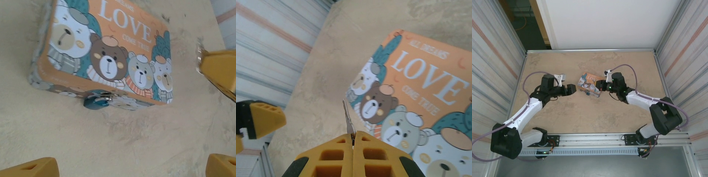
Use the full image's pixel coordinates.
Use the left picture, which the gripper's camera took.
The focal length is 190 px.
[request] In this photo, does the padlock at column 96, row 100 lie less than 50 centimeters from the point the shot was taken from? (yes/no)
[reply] yes
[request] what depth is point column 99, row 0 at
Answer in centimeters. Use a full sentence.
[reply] The distance from the camera to point column 99, row 0 is 22.5 centimeters.
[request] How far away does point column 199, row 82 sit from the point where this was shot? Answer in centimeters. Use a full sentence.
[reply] The camera is separated from point column 199, row 82 by 47.2 centimeters.
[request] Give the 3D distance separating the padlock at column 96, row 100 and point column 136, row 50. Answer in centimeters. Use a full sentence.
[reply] Going straight from the padlock at column 96, row 100 to point column 136, row 50 covers 8.1 centimeters.
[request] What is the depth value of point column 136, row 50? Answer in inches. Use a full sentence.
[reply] The distance from the camera to point column 136, row 50 is 9.6 inches.
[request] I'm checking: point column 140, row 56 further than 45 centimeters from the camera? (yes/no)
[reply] no
